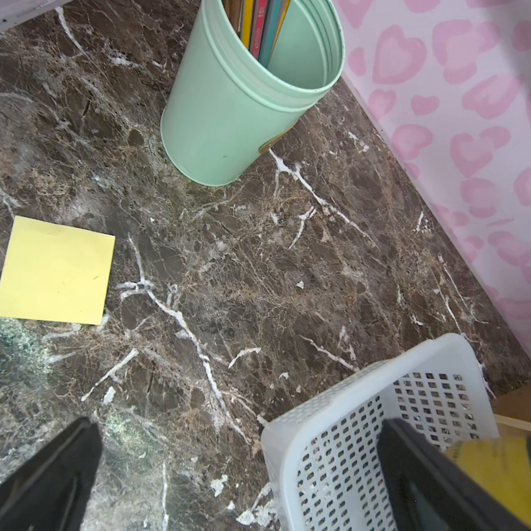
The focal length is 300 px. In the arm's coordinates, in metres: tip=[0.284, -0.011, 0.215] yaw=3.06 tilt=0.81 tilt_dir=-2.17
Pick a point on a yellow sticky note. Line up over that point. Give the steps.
Yellow sticky note: pixel (55, 273)
Going straight down, the gripper lands at: (134, 369)
Error right in the image ~ -0.071 m
Error up in the image ~ 0.076 m
Image right, in the arm's axes = (cos(yaw), sin(yaw)) = (cos(3.06), sin(3.06)) = (-0.997, 0.082)
Image up, in the arm's axes = (-sin(yaw), cos(yaw)) = (-0.082, -0.997)
Move = error right * image right + error up * image up = -0.071 * (-0.997, 0.082) + 0.076 * (-0.082, -0.997) = (0.065, -0.082) m
New position = tip + move = (0.284, -0.011) + (0.065, -0.082) = (0.349, -0.093) m
Length of the move = sqrt(0.065**2 + (-0.082)**2) = 0.105 m
Lined up before moving (within 0.02 m)? 0.105 >= 0.02, so no
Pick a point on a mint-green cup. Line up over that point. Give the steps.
Mint-green cup: pixel (235, 104)
Going straight down, the gripper lands at: (134, 369)
Error right in the image ~ 0.036 m
Error up in the image ~ 0.182 m
Image right, in the arm's axes = (cos(yaw), sin(yaw)) = (cos(3.06), sin(3.06)) = (-0.997, 0.082)
Image up, in the arm's axes = (-sin(yaw), cos(yaw)) = (-0.082, -0.997)
Move = error right * image right + error up * image up = 0.036 * (-0.997, 0.082) + 0.182 * (-0.082, -0.997) = (-0.051, -0.179) m
New position = tip + move = (0.284, -0.011) + (-0.051, -0.179) = (0.233, -0.190) m
Length of the move = sqrt((-0.051)**2 + (-0.179)**2) = 0.186 m
Lined up before moving (within 0.02 m)? 0.186 >= 0.02, so no
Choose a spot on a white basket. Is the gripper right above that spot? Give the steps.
White basket: pixel (427, 386)
Going straight down, the gripper lands at: (134, 369)
Error right in the image ~ 0.321 m
Error up in the image ~ -0.028 m
Image right, in the arm's axes = (cos(yaw), sin(yaw)) = (cos(3.06), sin(3.06)) = (-0.997, 0.082)
Image up, in the arm's axes = (-sin(yaw), cos(yaw)) = (-0.082, -0.997)
Move = error right * image right + error up * image up = 0.321 * (-0.997, 0.082) + (-0.028) * (-0.082, -0.997) = (-0.318, 0.054) m
New position = tip + move = (0.284, -0.011) + (-0.318, 0.054) = (-0.034, 0.043) m
Length of the move = sqrt((-0.318)**2 + 0.054**2) = 0.323 m
Lined up (within 0.02 m)? 0.323 >= 0.02, so no
